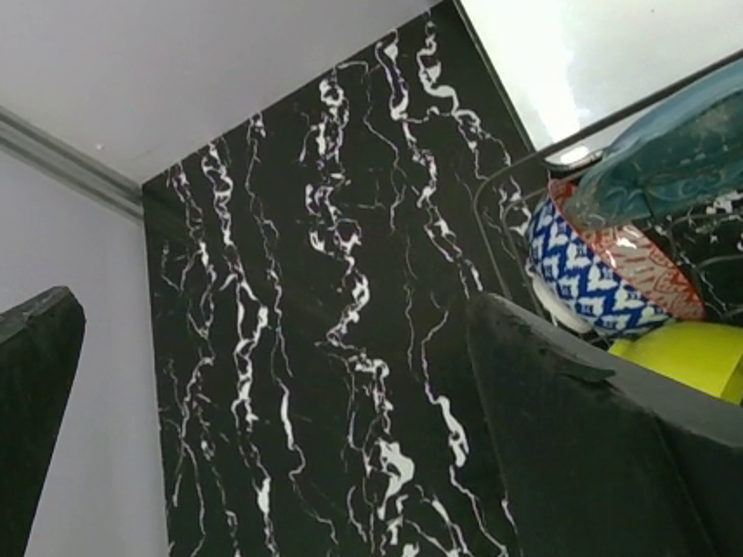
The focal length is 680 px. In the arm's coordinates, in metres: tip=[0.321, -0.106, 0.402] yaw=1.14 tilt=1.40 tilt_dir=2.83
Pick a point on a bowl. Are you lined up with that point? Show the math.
Bowl: pixel (613, 278)
Going straight down, the gripper lands at: (608, 489)
Error right in the image ≈ 0.043 m
Error up in the image ≈ 0.093 m
Image right, in the arm's axes = (cos(yaw), sin(yaw)) = (cos(1.14), sin(1.14)) = (0.418, 0.909)
Image up, in the arm's axes = (-sin(yaw), cos(yaw)) = (-0.909, 0.418)
Move = error right × image right + error up × image up = 0.043 × (0.418, 0.909) + 0.093 × (-0.909, 0.418) = (-0.067, 0.078) m
Goal = tip + move = (0.321, -0.106) + (-0.067, 0.078) = (0.254, -0.028) m
Length of the move = √((-0.067)² + 0.078²) = 0.103 m
Lined up (within 0.02 m)? 0.103 ≥ 0.02, so no
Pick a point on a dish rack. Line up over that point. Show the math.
Dish rack: pixel (736, 242)
Going straight down, the gripper lands at: (608, 489)
Error right in the image ≈ 0.112 m
Error up in the image ≈ 0.148 m
Image right, in the arm's axes = (cos(yaw), sin(yaw)) = (cos(1.14), sin(1.14)) = (0.418, 0.909)
Image up, in the arm's axes = (-sin(yaw), cos(yaw)) = (-0.909, 0.418)
Move = error right × image right + error up × image up = 0.112 × (0.418, 0.909) + 0.148 × (-0.909, 0.418) = (-0.088, 0.164) m
Goal = tip + move = (0.321, -0.106) + (-0.088, 0.164) = (0.233, 0.058) m
Length of the move = √((-0.088)² + 0.164²) = 0.186 m
Lined up already (within 0.02 m)? 0.186 ≥ 0.02, so no
